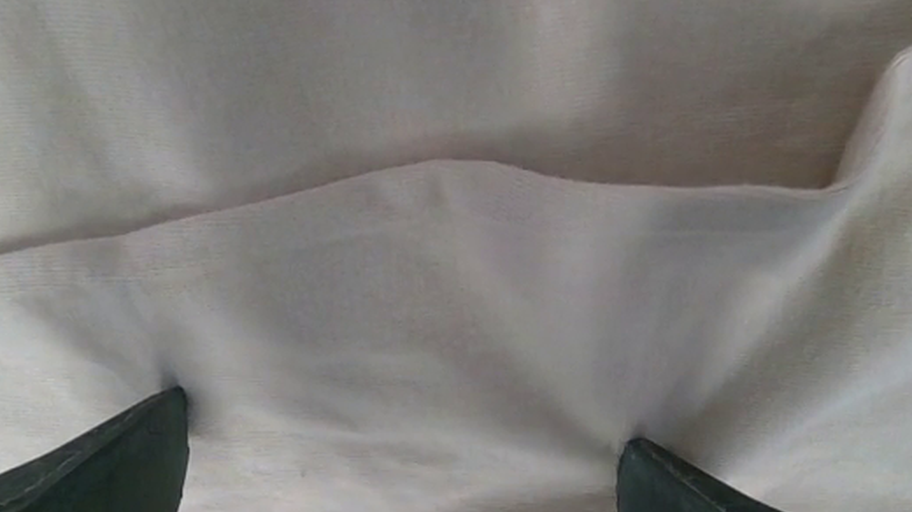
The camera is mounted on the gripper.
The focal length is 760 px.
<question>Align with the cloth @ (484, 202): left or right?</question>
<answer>Hmm, right.</answer>
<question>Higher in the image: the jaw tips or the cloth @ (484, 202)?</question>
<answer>In the image, the cloth @ (484, 202) appears higher than the jaw tips.</answer>
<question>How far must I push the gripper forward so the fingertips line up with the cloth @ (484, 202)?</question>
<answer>0.010 m more.</answer>
